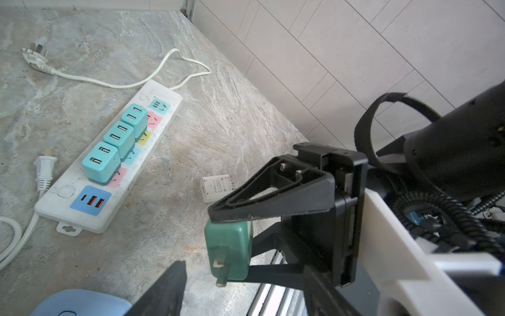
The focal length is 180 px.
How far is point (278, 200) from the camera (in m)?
0.115
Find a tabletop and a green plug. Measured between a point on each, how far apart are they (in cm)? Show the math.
Tabletop: pixel (218, 109), depth ≈ 49.3 cm
Green plug: pixel (229, 246), depth ≈ 12.5 cm
Offset in the image plane ≈ 20.9 cm
Depth offset = 49.3 - 12.5 = 36.8 cm
Distance = √(offset in the image plane² + depth offset²) = √(20.9² + 36.8²) = 42.3 cm
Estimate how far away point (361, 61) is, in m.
0.505
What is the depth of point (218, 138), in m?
0.442
